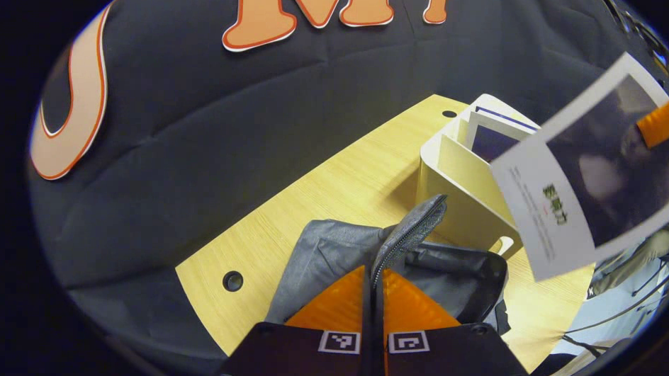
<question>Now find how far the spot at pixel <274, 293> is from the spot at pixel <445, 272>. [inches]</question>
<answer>12.8in</answer>
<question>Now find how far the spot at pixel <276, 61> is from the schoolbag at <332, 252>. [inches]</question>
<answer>15.5in</answer>
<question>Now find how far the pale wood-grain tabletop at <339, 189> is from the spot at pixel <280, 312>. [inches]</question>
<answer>13.7in</answer>
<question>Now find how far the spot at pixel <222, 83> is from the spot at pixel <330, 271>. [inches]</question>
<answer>15.5in</answer>
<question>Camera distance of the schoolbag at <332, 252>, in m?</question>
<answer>0.401m</answer>
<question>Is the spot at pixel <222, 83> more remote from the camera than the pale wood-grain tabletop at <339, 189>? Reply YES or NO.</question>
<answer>NO</answer>
